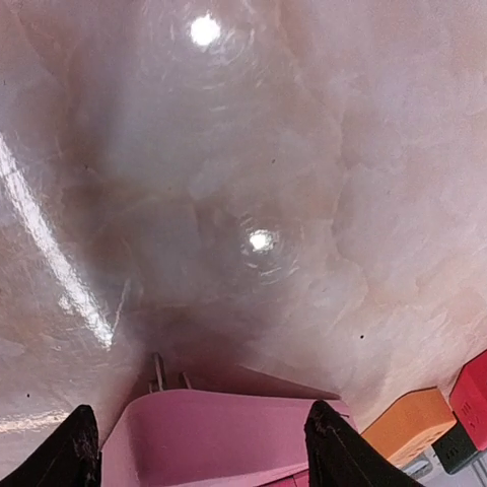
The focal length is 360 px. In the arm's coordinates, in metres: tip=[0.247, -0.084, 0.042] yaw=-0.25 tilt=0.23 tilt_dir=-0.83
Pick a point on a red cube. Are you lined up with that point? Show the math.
Red cube: at (485, 396)
Going straight down, the gripper lands at: (180, 337)
Offset right in the image ≈ 0.204 m
Offset up in the image ≈ -0.096 m
Image right, in the arm's axes = (cos(yaw), sin(yaw)) = (cos(-0.25), sin(-0.25)) = (0.969, -0.247)
Image up, in the arm's axes = (-sin(yaw), cos(yaw)) = (0.247, 0.969)
Move = offset right * image right + offset up * image up = 0.204 * (0.969, -0.247) + (-0.096) * (0.247, 0.969) = (0.174, -0.143) m
Target = tip + move = (0.247, -0.084) + (0.174, -0.143) = (0.421, -0.227) m
Length of the move = sqrt(0.174^2 + (-0.143)^2) = 0.225 m
Lined up (within 0.02 m)? 0.225 >= 0.02, so no
